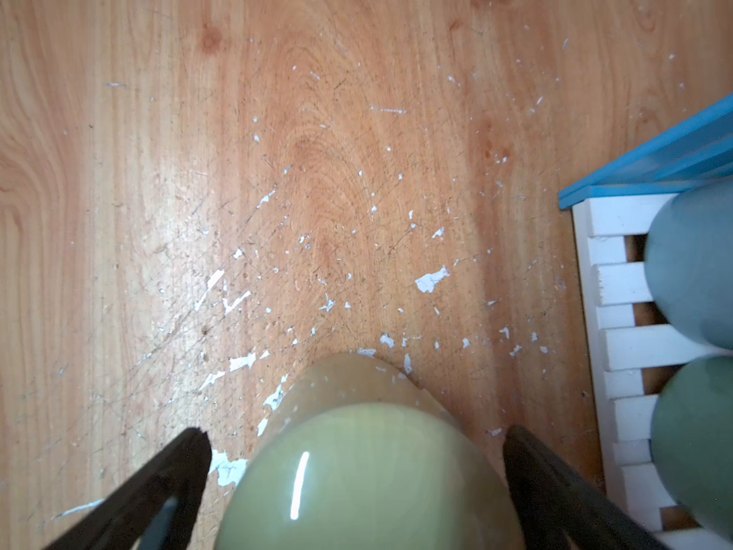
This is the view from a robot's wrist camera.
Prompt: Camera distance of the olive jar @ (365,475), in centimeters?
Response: Looks like 7.1 centimeters.

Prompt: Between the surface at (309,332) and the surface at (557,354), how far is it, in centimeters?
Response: That's roughly 14.0 centimeters.

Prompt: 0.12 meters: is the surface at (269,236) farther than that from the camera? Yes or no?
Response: Yes

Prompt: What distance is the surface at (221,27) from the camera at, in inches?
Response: The camera is 6.7 inches from the surface at (221,27).

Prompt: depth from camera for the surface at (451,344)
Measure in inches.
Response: Roughly 6.8 inches.

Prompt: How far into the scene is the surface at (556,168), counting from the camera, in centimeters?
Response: Maybe 18.7 centimeters.

